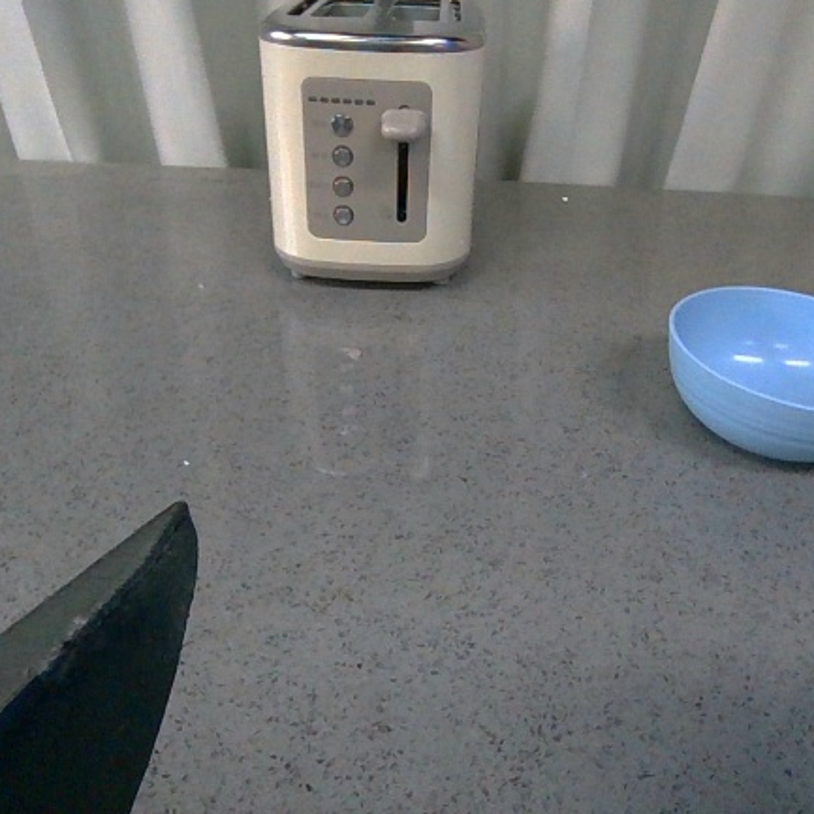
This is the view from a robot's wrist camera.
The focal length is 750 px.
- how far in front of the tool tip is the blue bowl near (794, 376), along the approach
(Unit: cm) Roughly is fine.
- 31 centimeters or so.
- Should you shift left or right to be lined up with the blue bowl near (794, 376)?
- Pretty sure it's right.
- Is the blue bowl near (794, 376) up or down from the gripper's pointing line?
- You'd move down.
